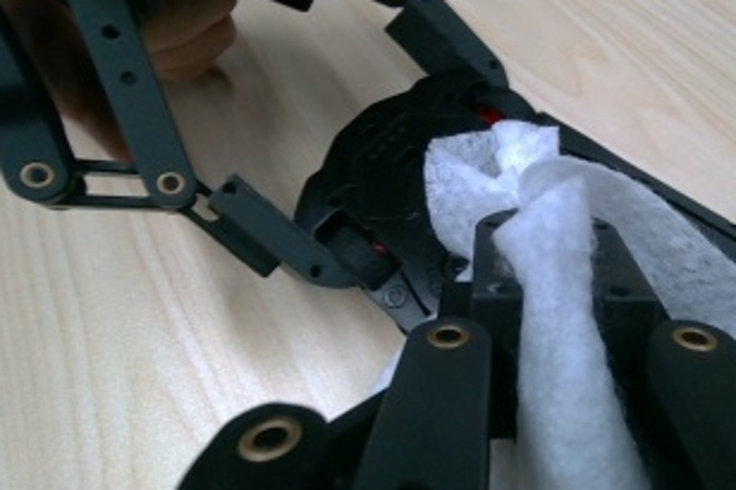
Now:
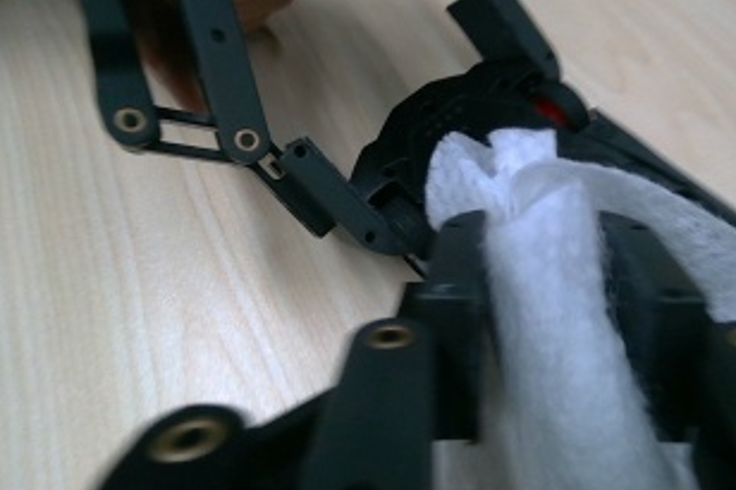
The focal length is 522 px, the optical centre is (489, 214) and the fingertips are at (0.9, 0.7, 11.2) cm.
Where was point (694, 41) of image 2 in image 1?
[651, 34]
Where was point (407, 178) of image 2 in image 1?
[353, 204]
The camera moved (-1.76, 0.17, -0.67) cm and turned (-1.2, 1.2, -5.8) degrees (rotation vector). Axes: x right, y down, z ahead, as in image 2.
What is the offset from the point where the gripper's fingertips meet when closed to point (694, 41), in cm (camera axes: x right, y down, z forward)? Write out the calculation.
Same point in image 1: (651, 34)
Lens distortion: small
Corrected for the turn = (651, 34) rotated by (1.2, -1.2, 5.8) degrees = (658, 40)
Shift in x = 658 - 694 = -36 px
Pixels from centre = 658 - 489 = 169 px
Depth = (focal length * move right - pixels from centre * move ahead) / shift = (522 * (-1.76) - 169 * (-0.67)) / (-36) = (-918.72 - (-113.23)) / (-36) = -805.49 / (-36) = 22.4 cm
Right of the camera = (x - centre x) * depth / focal length = (694 - 489) * 22.4 / 522 = 8.8 cm
Down from the camera = (y - centre y) * depth / focal length = (41 - 214) * 22.4 / 522 = -7.4 cm
From the fingertips = (right, down, depth) - fingertips = (8.8, -7.4, 22.4) - (0.9, 0.7, 11.2) = (7.9, -8.1, 11.2) cm
Between the fingers? no
